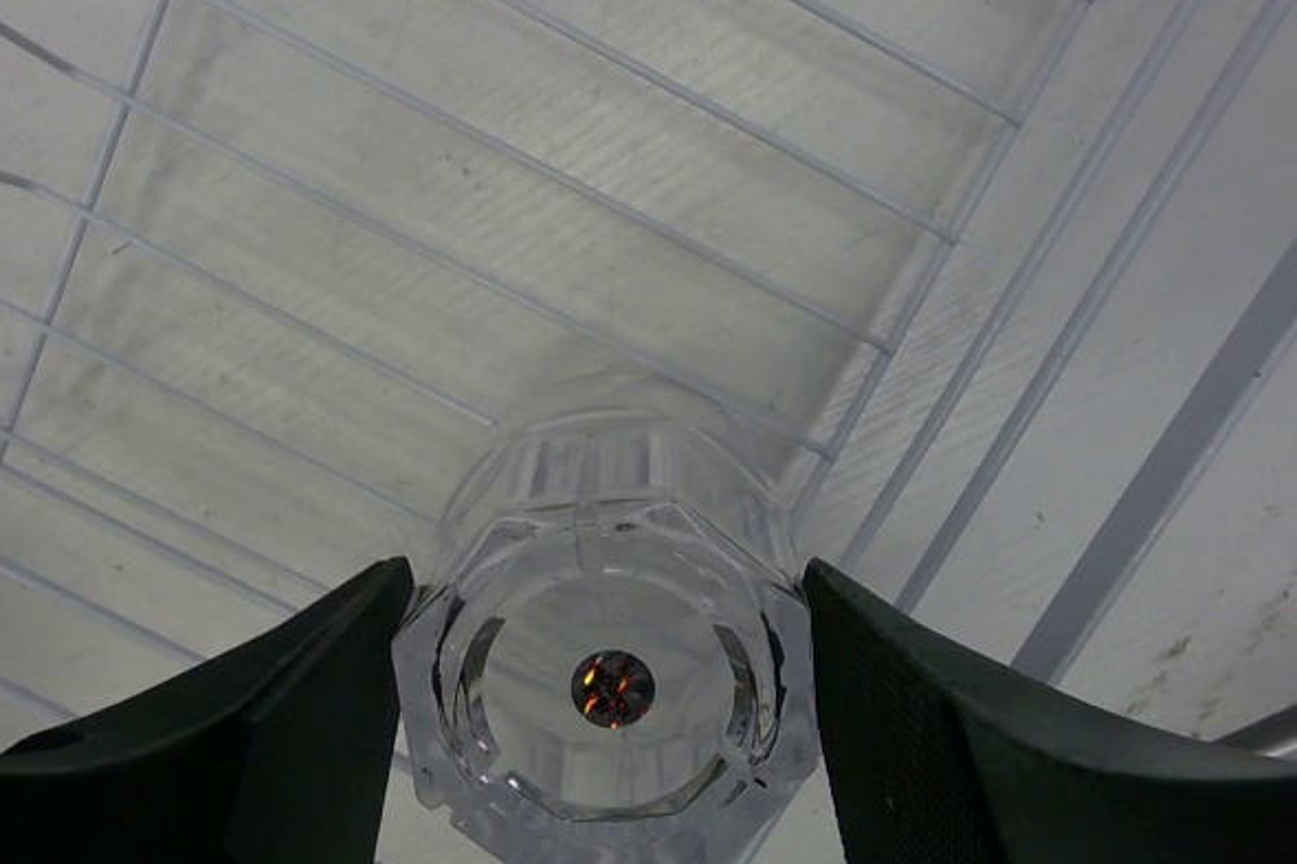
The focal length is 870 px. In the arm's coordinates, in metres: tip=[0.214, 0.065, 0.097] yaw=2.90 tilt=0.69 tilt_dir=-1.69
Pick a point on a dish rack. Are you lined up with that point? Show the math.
Dish rack: pixel (664, 146)
Spot straight below the gripper: (602, 565)
Error right in the image ≈ 0.006 m
Error up in the image ≈ 0.083 m
Image right, in the arm's axes = (cos(yaw), sin(yaw)) = (cos(2.90), sin(2.90)) = (-0.971, 0.239)
Image up, in the arm's axes = (-sin(yaw), cos(yaw)) = (-0.239, -0.971)
Move = error right × image right + error up × image up = 0.006 × (-0.971, 0.239) + 0.083 × (-0.239, -0.971) = (-0.026, -0.079) m
New position = tip + move = (0.214, 0.065) + (-0.026, -0.079) = (0.188, -0.014) m
Distance to move = √((-0.026)² + (-0.079)²) = 0.083 m
Lined up (within 0.02 m)? 0.083 ≥ 0.02, so no
